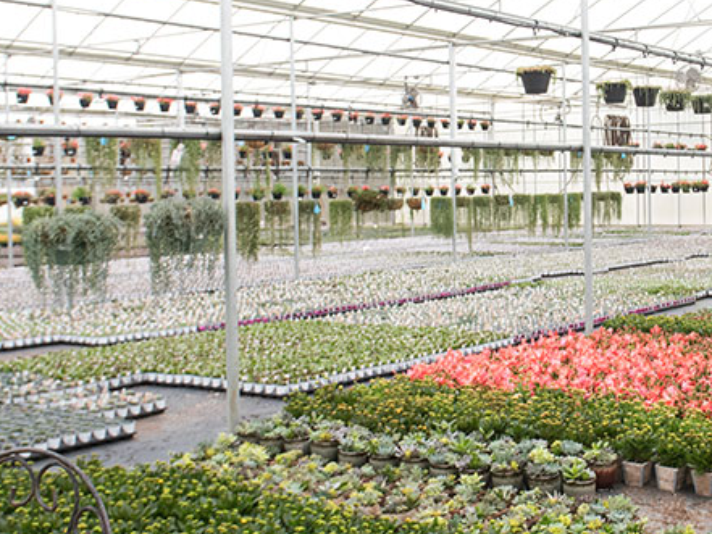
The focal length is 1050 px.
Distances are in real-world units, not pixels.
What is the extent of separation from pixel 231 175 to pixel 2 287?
29.1 ft

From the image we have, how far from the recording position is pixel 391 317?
416 inches

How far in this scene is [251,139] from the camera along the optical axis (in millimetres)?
6989

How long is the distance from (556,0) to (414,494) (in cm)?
1151

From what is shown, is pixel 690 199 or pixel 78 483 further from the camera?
pixel 690 199

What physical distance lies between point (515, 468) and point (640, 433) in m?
0.67

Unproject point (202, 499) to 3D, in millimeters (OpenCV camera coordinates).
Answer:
(-613, 955, 4513)

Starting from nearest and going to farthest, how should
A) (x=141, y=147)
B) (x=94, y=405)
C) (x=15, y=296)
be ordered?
1. (x=94, y=405)
2. (x=141, y=147)
3. (x=15, y=296)

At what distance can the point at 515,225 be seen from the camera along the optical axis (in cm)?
1813

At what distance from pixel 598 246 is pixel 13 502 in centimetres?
1581

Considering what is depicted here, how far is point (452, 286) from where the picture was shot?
12.9 metres

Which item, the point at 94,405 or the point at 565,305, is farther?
the point at 565,305

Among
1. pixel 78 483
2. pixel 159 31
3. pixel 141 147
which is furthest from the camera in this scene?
pixel 159 31

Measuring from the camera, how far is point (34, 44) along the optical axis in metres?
16.7

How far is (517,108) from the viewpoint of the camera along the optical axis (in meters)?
28.9

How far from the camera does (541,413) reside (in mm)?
5570

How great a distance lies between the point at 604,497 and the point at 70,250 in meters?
4.20

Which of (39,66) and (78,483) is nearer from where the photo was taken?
(78,483)

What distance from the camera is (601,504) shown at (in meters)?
4.32

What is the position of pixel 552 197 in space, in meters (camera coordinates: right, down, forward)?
(3.55, -1.25, 18.62)

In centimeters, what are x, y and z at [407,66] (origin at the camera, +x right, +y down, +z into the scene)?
(106, -406, 2125)

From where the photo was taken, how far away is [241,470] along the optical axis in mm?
5375

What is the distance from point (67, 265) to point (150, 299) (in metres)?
4.84
